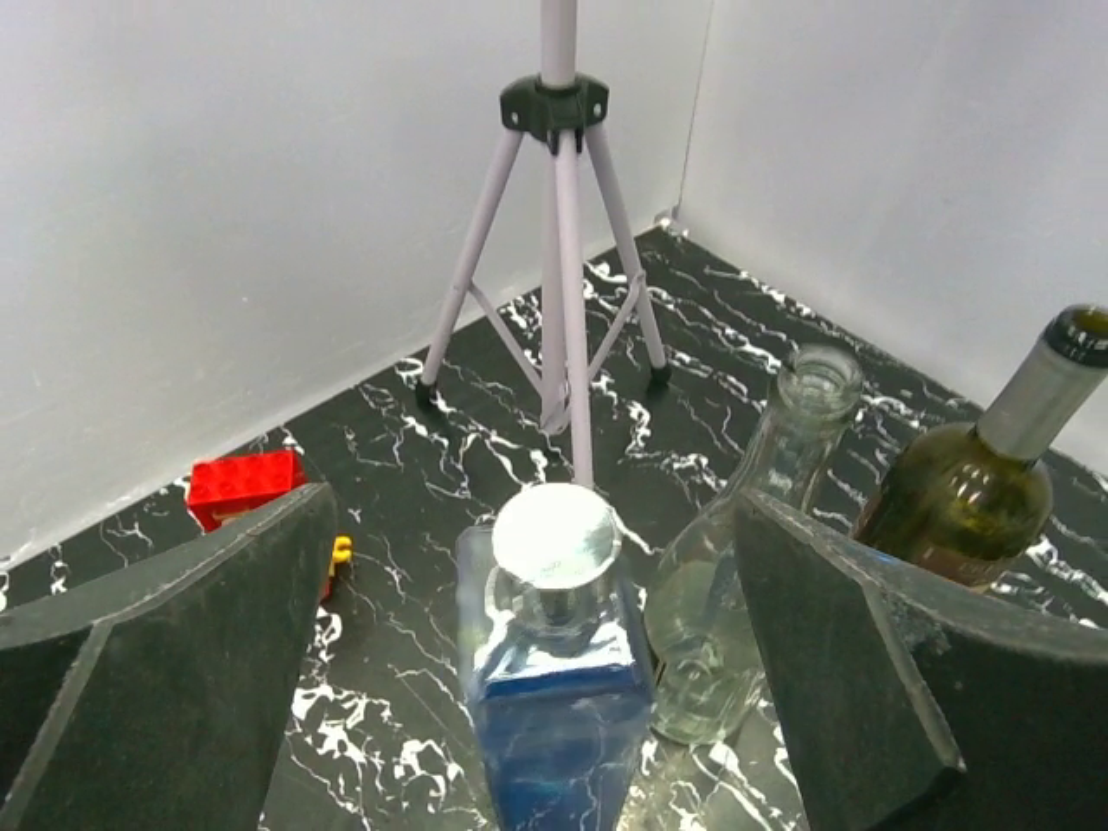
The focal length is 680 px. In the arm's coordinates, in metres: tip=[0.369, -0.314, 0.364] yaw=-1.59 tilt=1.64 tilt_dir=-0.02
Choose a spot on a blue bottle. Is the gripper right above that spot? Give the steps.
Blue bottle: at (556, 676)
Where the gripper would land: (531, 601)
Gap right in the image ≈ 0.007 m
Gap up in the image ≈ -0.009 m
Image right, in the arm's axes = (cos(yaw), sin(yaw)) = (cos(-1.59), sin(-1.59)) = (-0.019, -1.000)
Image up, in the arm's axes = (-sin(yaw), cos(yaw)) = (1.000, -0.019)
Move = gap right · image right + gap up · image up = 0.007 · (-0.019, -1.000) + (-0.009) · (1.000, -0.019) = (-0.009, -0.007) m
New position = tip + move = (0.369, -0.314) + (-0.009, -0.007) = (0.360, -0.321) m
Length of the move = √((-0.009)² + (-0.007)²) = 0.011 m
Lined up (within 0.02 m)? 0.011 < 0.02, so yes
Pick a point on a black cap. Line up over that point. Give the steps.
Black cap: at (1075, 333)
Where the gripper would land: (531, 601)
Gap right in the image ≈ 0.213 m
Gap up in the image ≈ 0.118 m
Image right, in the arm's axes = (cos(yaw), sin(yaw)) = (cos(-1.59), sin(-1.59)) = (-0.019, -1.000)
Image up, in the arm's axes = (-sin(yaw), cos(yaw)) = (1.000, -0.019)
Move = gap right · image right + gap up · image up = 0.213 · (-0.019, -1.000) + 0.118 · (1.000, -0.019) = (0.114, -0.215) m
New position = tip + move = (0.369, -0.314) + (0.114, -0.215) = (0.483, -0.529) m
Length of the move = √(0.114² + (-0.215)²) = 0.243 m
Lined up before the move (within 0.02 m)? 0.243 ≥ 0.02, so no
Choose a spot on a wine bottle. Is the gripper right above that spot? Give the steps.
Wine bottle: at (963, 501)
Where the gripper would land: (531, 601)
Gap right in the image ≈ 0.206 m
Gap up in the image ≈ 0.106 m
Image right, in the arm's axes = (cos(yaw), sin(yaw)) = (cos(-1.59), sin(-1.59)) = (-0.019, -1.000)
Image up, in the arm's axes = (-sin(yaw), cos(yaw)) = (1.000, -0.019)
Move = gap right · image right + gap up · image up = 0.206 · (-0.019, -1.000) + 0.106 · (1.000, -0.019) = (0.102, -0.208) m
New position = tip + move = (0.369, -0.314) + (0.102, -0.208) = (0.471, -0.522) m
Length of the move = √(0.102² + (-0.208)²) = 0.232 m
Lined up (within 0.02 m)? 0.232 ≥ 0.02, so no
